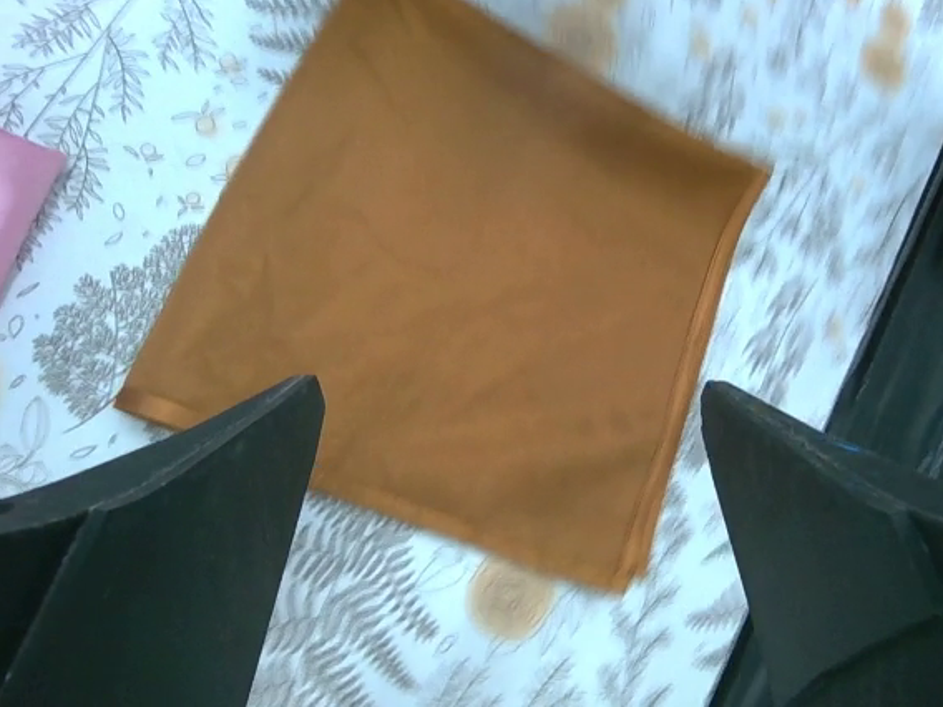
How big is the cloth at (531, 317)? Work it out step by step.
Real size ≈ 24.3 cm
Edges: (238, 171), (689, 397)
Size in pixels = √((689 − 238)² + (397 − 171)²) = 504 px
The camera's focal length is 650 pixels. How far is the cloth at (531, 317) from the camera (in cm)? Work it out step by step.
Depth = focal length × real size / size in pixels = 650 × 24.3 / 504 = 31.3 cm
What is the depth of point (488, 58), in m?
0.336
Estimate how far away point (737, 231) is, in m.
0.360
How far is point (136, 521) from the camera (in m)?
0.078
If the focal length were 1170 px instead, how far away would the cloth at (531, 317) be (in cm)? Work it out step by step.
Depth = focal length × real size / size in pixels = 1170 × 24.3 / 504 = 56.4 cm
